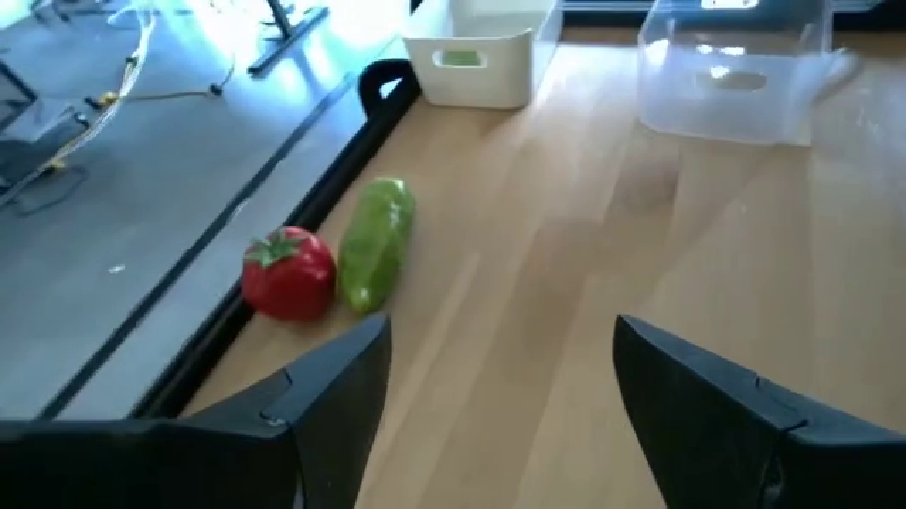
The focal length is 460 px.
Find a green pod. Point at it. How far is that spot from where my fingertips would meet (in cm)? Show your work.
Where the fingertips would meet: at (499, 339), depth ≈ 11.0 cm
Green pod: at (375, 238), depth ≈ 34.1 cm
Forward = object depth - fingertip depth = 34.1 - 11.0 = 23.1 cm
Right of the fingertips ≈ -7.0 cm
Down from the fingertips ≈ -3.4 cm
Straight-line distance = √(forward² + right² + down²) = √(23.1² + (-7.0)² + (-3.4)²) = 24.4 cm
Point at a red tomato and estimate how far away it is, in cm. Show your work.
Position in the image: (288, 267)
Opposite edges: (285, 319), (292, 226)
Apparent size = √((292 - 285)² + (319 - 226)²) = 93 px
Physical size ≈ 6.9 cm
Depth = focal length · physical size / apparent size = 460 · 6.9 / 93 = 34.1 cm
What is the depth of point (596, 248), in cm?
34.9
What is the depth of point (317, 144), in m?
2.001
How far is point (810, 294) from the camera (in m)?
0.294
